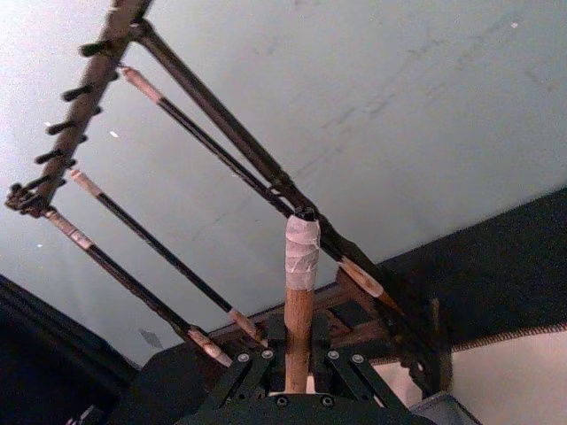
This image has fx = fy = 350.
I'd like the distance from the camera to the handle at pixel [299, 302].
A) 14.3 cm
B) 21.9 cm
A)
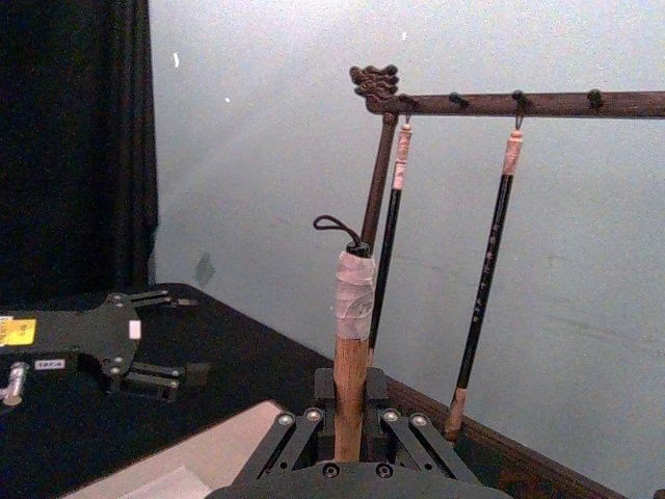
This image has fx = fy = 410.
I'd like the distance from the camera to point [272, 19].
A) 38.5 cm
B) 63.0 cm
B)
